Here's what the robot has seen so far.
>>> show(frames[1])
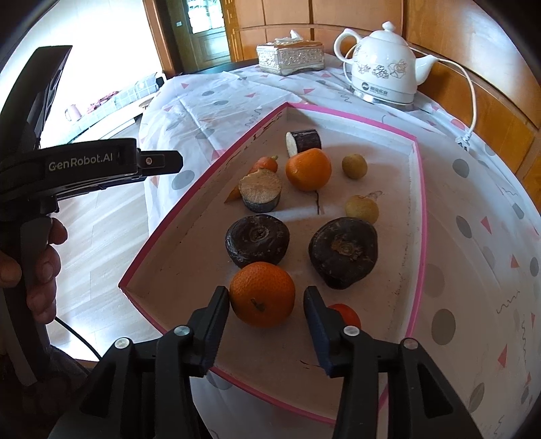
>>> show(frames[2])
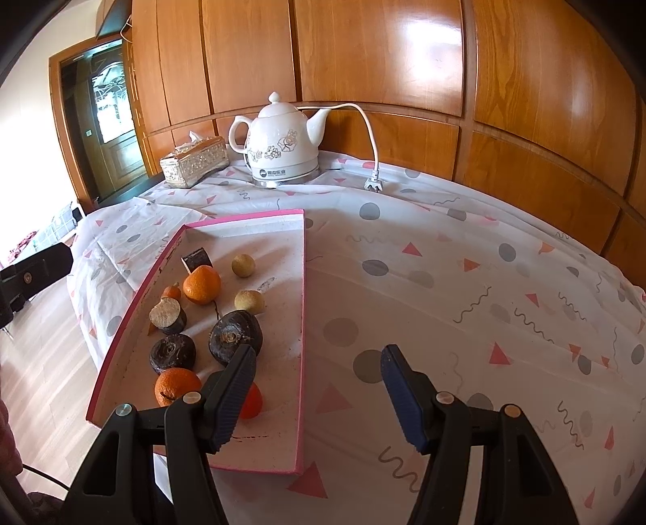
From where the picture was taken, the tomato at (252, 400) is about 15 cm away.
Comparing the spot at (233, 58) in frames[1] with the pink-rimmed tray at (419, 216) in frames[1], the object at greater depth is the spot at (233, 58) in frames[1].
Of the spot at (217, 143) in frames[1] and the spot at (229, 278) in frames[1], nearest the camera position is the spot at (229, 278) in frames[1].
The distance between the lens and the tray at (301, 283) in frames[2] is 26 cm.
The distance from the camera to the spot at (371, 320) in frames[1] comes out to 12 cm.
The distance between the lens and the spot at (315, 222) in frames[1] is 17 cm.
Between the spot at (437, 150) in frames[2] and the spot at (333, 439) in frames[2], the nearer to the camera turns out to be the spot at (333, 439) in frames[2].
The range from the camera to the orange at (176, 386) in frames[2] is 14 cm.
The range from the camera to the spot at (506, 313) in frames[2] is 22 cm.
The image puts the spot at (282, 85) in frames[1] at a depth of 38 cm.
